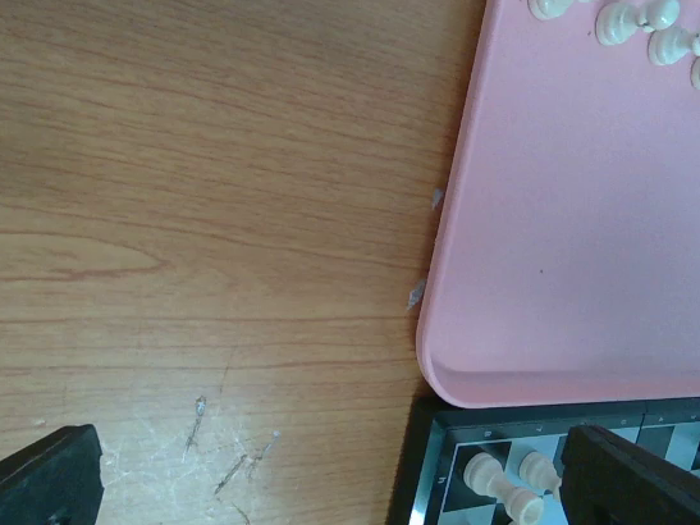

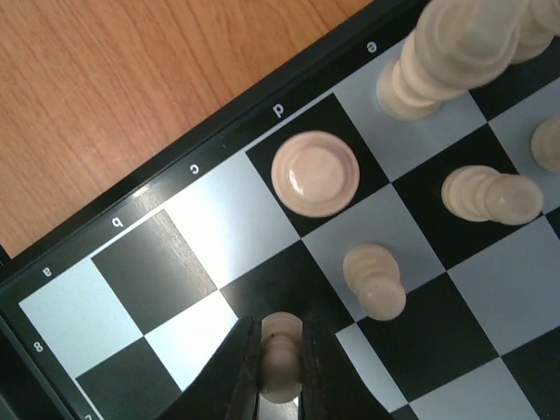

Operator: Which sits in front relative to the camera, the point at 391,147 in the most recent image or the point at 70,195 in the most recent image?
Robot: point at 391,147 in the most recent image
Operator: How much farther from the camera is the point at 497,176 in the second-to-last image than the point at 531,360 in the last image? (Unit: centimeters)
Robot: 9.6
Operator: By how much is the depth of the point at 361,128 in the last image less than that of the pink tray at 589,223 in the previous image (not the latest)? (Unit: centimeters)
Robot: 13.1
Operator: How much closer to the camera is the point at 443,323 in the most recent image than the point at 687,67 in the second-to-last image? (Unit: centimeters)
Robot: 13.3
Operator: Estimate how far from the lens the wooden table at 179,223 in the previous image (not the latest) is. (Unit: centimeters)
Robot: 15.5
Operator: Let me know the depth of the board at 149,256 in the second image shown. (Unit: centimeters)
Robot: 11.9
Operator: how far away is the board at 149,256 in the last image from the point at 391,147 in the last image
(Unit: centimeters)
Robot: 8.3
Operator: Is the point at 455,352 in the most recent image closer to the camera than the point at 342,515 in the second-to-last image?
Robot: yep
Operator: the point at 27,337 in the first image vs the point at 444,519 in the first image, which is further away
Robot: point at 444,519 in the first image
